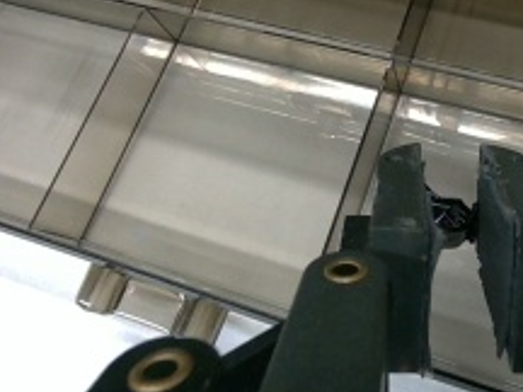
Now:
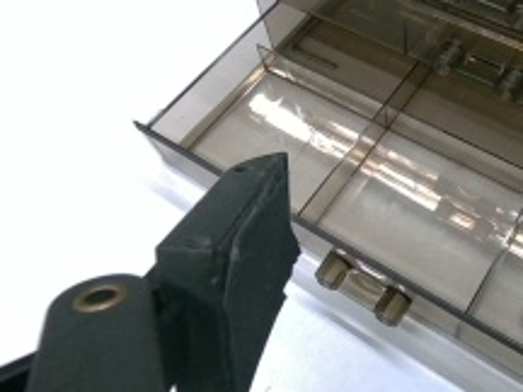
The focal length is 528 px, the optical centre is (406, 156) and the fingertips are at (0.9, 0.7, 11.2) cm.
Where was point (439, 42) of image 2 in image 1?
out of view
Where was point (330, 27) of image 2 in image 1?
out of view
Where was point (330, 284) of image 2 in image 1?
[102, 308]
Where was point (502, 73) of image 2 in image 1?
out of view
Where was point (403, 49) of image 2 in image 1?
out of view
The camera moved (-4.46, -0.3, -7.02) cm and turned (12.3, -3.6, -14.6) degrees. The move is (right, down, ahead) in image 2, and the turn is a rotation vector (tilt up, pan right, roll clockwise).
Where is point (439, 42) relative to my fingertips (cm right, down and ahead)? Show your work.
Same point in image 1: out of view, so can't triangulate
Depth by eye ≈ 19.9 cm
Right of the camera = (x - centre x) * depth / focal length = (439 - 406) * 19.9 / 528 = 1.2 cm
Down from the camera = (y - centre y) * depth / focal length = (42 - 156) * 19.9 / 528 = -4.3 cm
From the fingertips = (right, down, depth) - fingertips = (1.2, -4.3, 19.9) - (0.9, 0.7, 11.2) = (0.3, -5.0, 8.7) cm
Between the fingers? no
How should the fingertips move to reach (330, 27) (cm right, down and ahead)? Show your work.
Same point in image 1: out of view, so can't triangulate
Depth by eye ≈ 27.8 cm
Right of the camera = (x - centre x) * depth / focal length = (330 - 406) * 27.8 / 528 = -4.0 cm
Down from the camera = (y - centre y) * depth / focal length = (27 - 156) * 27.8 / 528 = -6.8 cm
From the fingertips = (right, down, depth) - fingertips = (-4.0, -6.8, 27.8) - (0.9, 0.7, 11.2) = (-4.9, -7.5, 16.6) cm
Between the fingers? no
